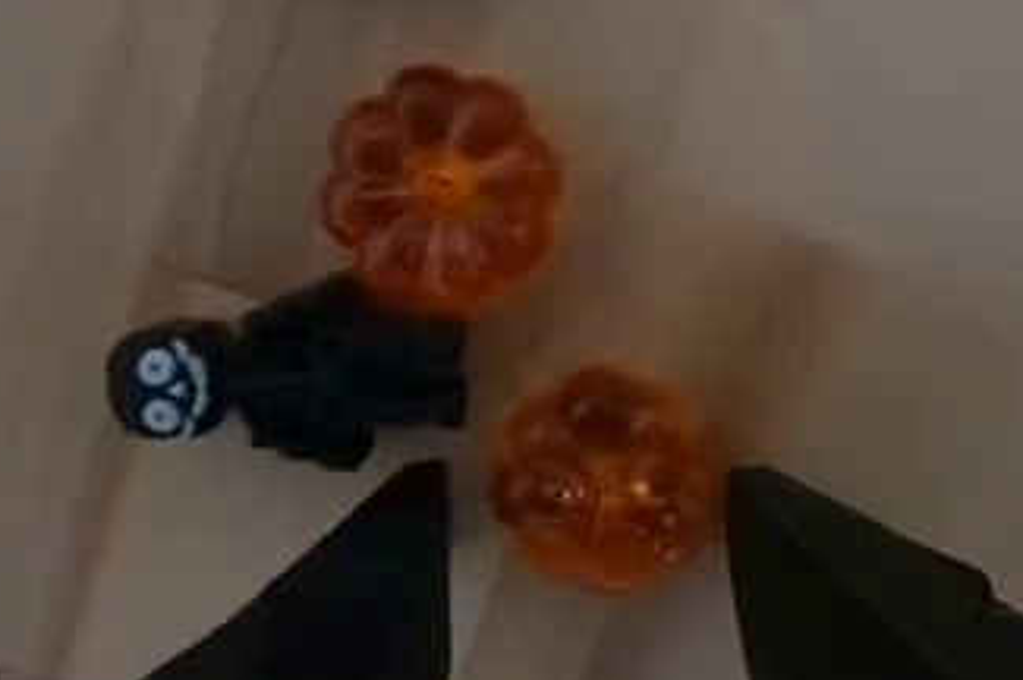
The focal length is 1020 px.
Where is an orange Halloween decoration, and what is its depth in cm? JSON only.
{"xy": [442, 193], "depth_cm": 9.8}
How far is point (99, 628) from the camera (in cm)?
11.2
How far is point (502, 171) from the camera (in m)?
0.098
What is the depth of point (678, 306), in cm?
10.6
